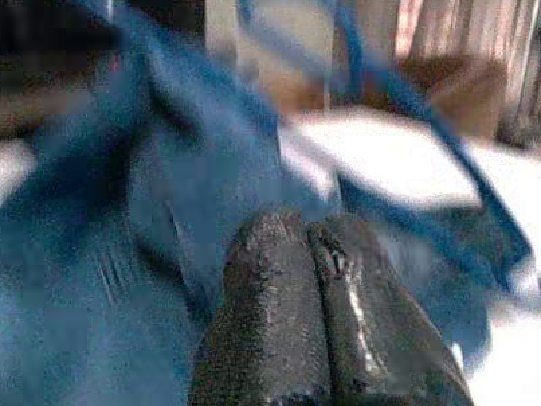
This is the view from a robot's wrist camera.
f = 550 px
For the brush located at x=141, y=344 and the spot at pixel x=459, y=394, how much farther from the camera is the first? Not in the image.
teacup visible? No.
Roughly how far is the spot at pixel x=291, y=262 from the spot at pixel x=412, y=258 in the actual scene? About 0.218m.
